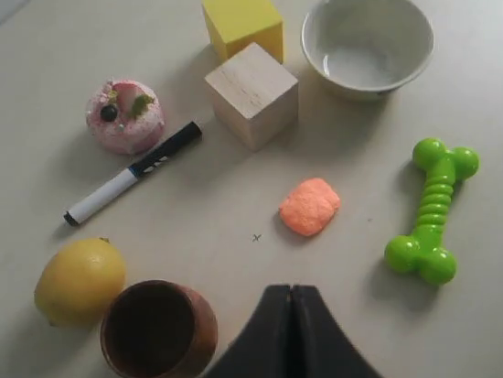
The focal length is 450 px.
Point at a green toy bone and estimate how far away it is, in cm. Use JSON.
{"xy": [415, 252], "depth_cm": 37.5}
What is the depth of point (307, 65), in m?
0.480
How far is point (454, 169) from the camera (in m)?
0.406
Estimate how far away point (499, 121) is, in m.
0.452
